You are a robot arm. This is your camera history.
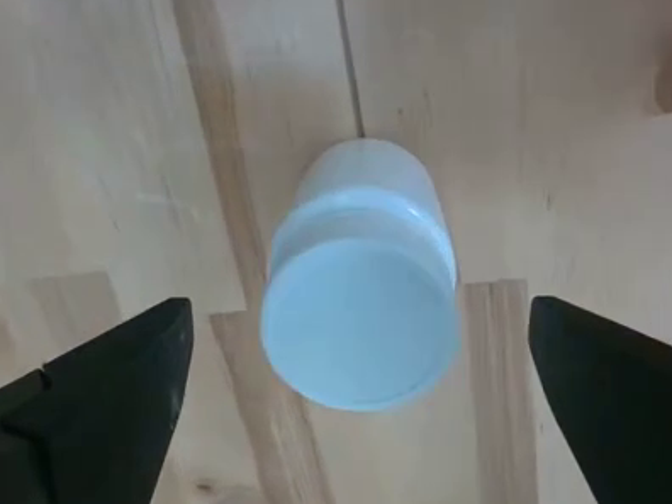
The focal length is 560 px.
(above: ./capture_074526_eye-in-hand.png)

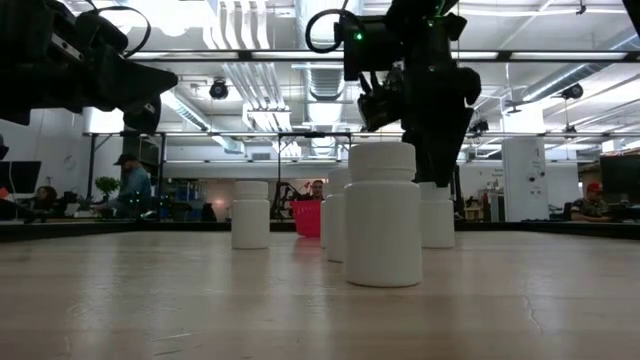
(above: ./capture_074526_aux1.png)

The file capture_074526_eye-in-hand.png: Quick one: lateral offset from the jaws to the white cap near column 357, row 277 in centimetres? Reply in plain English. I'd say 0.5 cm to the left.
